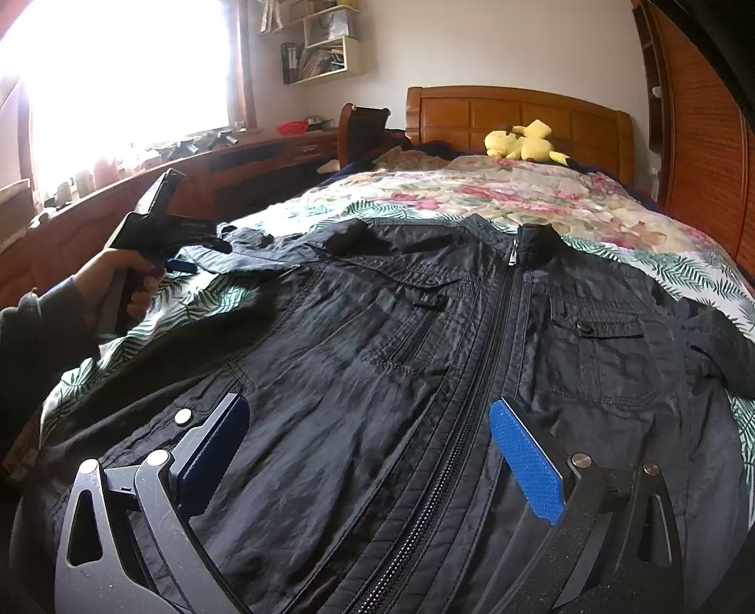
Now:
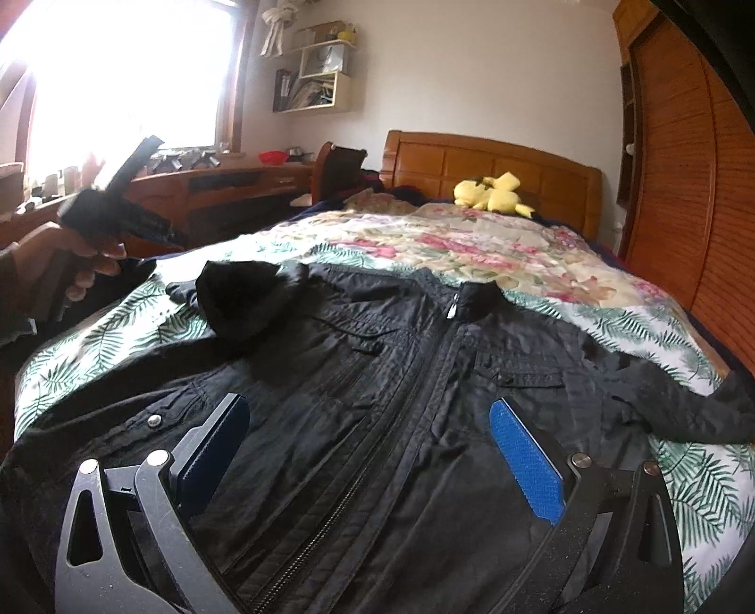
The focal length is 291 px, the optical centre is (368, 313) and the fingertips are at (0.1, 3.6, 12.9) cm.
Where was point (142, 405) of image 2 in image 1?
[169, 398]
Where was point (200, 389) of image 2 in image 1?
[238, 370]
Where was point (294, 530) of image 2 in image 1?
[373, 545]
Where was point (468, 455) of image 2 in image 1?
[567, 420]
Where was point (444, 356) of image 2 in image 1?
[517, 305]
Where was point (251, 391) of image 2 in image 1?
[299, 365]
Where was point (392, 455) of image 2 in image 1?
[481, 429]
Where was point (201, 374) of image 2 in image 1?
[238, 353]
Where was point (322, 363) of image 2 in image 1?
[381, 324]
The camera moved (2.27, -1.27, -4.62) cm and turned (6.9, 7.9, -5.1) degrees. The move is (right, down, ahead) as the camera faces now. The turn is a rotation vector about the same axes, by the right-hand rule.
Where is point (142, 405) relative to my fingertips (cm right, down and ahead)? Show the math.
Same point in image 1: (169, 398)
Lens distortion: too large to triangulate
Estimated depth ~ 19.3 cm
Right of the camera ~ -20.4 cm
Down from the camera ~ 8.3 cm
From the fingertips = (right, down, depth) - fingertips = (-20.4, 8.3, 19.3) - (0.1, 3.6, 12.9) = (-20.5, 4.7, 6.4) cm
If I closed now, would that point be between the fingertips? no
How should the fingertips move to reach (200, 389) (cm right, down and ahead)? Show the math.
Same point in image 1: (238, 370)
Lens distortion: too large to triangulate
Estimated depth ~ 23.6 cm
Right of the camera ~ -15.9 cm
Down from the camera ~ 7.2 cm
From the fingertips = (right, down, depth) - fingertips = (-15.9, 7.2, 23.6) - (0.1, 3.6, 12.9) = (-16.0, 3.6, 10.7) cm
If I closed now, would that point be between the fingertips? no
